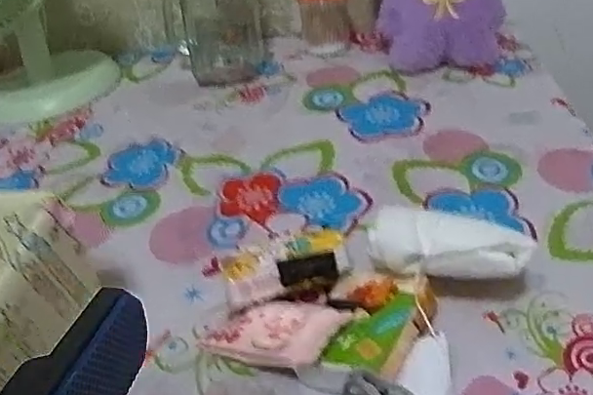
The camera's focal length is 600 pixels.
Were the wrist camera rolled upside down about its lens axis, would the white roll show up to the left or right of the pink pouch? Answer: left
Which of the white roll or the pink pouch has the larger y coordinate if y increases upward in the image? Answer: the white roll
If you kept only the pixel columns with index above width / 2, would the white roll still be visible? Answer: yes
